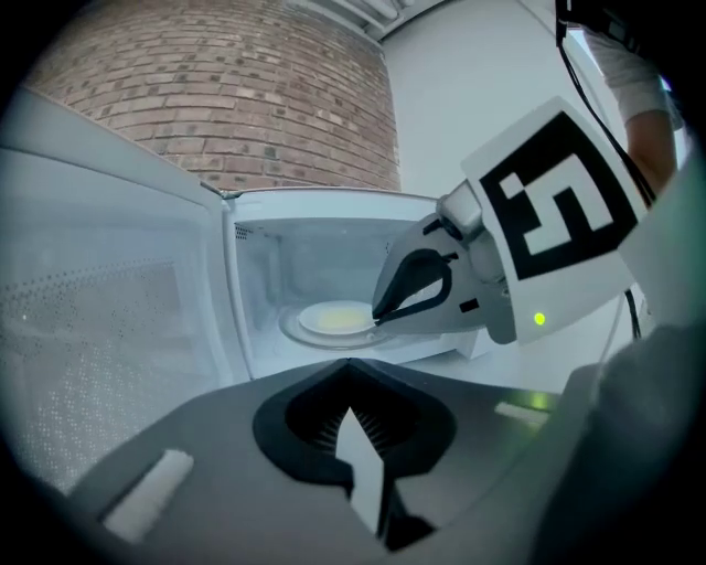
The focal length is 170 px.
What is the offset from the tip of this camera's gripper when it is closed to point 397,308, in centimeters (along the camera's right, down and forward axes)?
(3.9, -2.5, 5.8)

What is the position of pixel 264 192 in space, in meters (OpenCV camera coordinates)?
(-0.093, -0.094, 0.152)

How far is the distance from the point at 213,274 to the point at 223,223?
0.056 metres

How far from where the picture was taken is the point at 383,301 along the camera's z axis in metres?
0.156

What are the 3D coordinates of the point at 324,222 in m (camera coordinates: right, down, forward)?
(-0.033, -0.071, 0.195)

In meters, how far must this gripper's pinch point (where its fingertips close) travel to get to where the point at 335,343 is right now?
0.139

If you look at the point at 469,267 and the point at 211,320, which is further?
the point at 211,320

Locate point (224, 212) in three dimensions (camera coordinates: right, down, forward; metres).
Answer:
(-0.134, -0.072, 0.143)

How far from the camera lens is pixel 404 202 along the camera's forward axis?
0.593ft

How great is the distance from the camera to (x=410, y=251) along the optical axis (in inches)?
5.22

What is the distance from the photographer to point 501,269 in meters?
0.071

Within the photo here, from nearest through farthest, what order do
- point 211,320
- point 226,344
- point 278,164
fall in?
1. point 211,320
2. point 226,344
3. point 278,164

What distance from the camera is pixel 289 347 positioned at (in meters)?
0.226

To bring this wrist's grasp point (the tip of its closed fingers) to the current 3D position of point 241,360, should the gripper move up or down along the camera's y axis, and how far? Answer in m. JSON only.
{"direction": "down", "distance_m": 0.043}

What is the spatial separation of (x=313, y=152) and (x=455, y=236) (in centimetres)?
64.8

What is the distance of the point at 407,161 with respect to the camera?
78.4 centimetres

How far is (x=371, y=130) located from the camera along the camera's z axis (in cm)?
66.3

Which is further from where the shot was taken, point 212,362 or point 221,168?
point 221,168

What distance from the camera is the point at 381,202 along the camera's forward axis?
17.7 centimetres

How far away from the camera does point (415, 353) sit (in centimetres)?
23.1

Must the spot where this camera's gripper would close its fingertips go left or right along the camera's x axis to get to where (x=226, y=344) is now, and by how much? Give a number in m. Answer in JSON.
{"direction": "left", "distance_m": 0.141}

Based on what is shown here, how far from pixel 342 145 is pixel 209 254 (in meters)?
0.720

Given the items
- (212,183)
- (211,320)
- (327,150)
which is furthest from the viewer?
(327,150)

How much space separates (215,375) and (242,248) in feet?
0.464

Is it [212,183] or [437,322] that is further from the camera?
[212,183]

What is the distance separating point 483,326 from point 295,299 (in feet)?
1.386

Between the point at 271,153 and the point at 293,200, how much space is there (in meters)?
0.465
